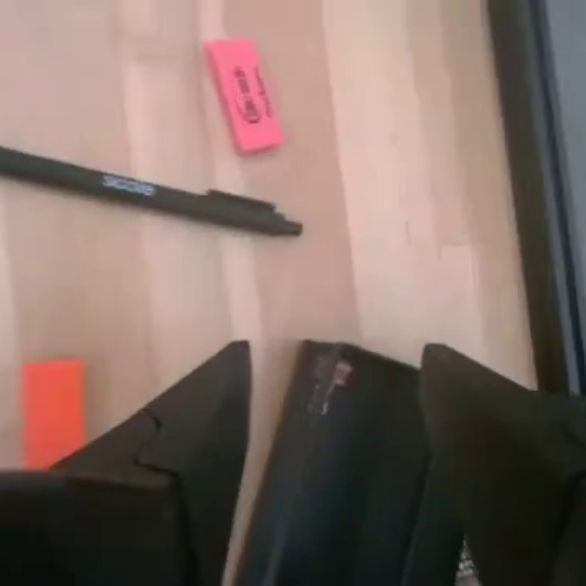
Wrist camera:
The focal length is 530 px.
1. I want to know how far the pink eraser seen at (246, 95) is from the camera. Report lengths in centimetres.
22.3 centimeters
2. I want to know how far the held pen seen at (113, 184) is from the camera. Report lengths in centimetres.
20.0 centimeters
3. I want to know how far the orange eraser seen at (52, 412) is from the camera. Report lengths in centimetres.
19.1 centimeters
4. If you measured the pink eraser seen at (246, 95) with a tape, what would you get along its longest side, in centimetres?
4.9 centimeters
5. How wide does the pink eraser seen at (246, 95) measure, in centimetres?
1.9 centimeters
